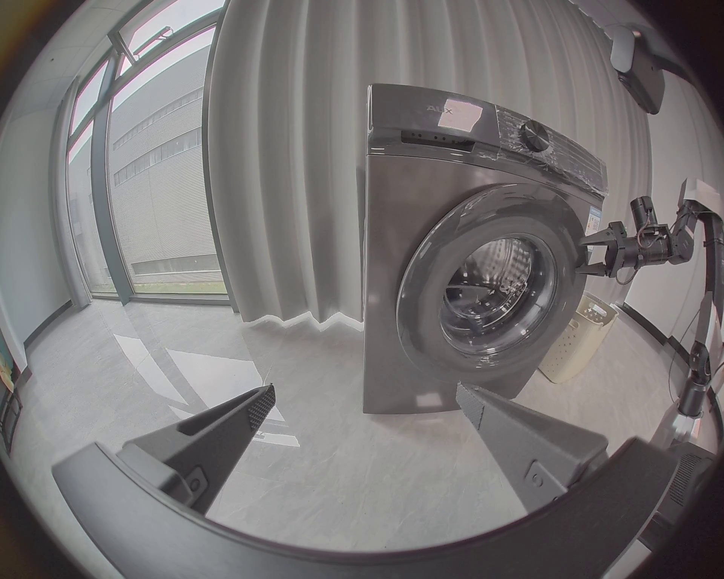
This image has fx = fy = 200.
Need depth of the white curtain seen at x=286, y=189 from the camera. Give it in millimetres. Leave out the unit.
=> 761
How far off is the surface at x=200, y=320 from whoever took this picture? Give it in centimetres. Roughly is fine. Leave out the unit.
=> 102
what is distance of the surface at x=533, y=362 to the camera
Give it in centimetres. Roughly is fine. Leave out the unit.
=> 47
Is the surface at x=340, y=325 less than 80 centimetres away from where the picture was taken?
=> no
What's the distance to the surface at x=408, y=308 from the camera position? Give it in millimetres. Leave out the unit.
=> 345
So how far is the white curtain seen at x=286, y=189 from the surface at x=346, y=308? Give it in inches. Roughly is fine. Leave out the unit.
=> 25
